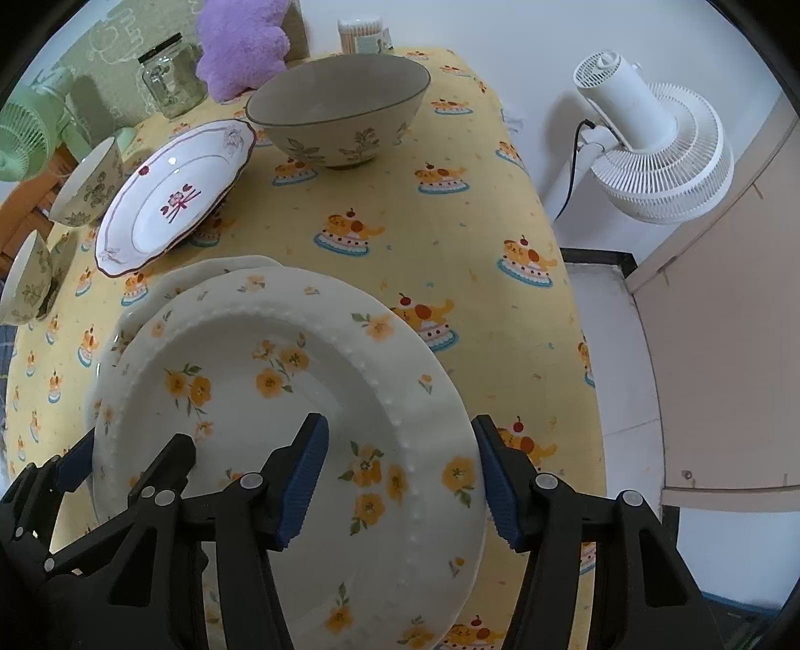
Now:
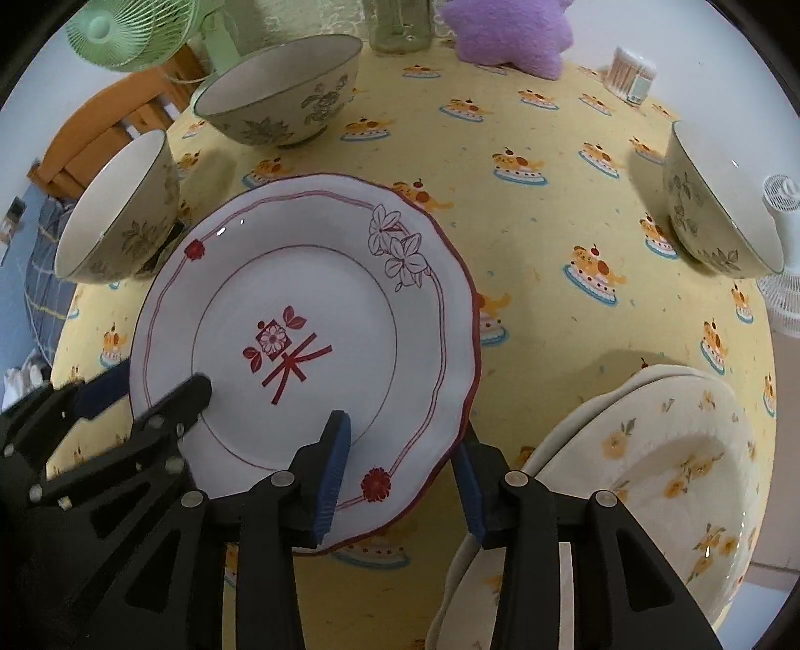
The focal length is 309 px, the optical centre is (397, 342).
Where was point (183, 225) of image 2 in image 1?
[58, 282]
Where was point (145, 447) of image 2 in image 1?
on the gripper
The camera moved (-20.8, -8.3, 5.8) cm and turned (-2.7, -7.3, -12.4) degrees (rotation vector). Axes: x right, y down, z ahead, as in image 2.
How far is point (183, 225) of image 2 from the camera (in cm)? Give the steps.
Same point in image 1: (58, 282)
Lens distortion: too large to triangulate
Estimated depth ≈ 18.1 cm
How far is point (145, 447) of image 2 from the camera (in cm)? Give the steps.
Same point in image 1: it moves with the camera, so can't triangulate
Estimated depth ≈ 7.4 cm
